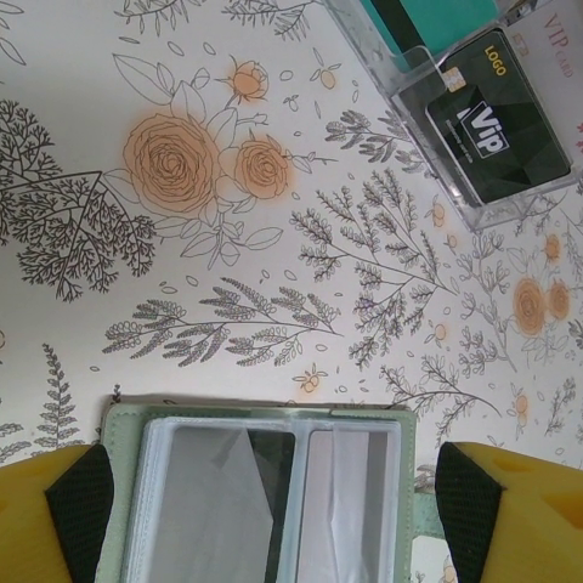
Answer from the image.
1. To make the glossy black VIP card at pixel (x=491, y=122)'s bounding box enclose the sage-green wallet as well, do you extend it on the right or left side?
left
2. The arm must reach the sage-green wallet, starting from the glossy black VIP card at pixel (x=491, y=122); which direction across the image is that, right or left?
left
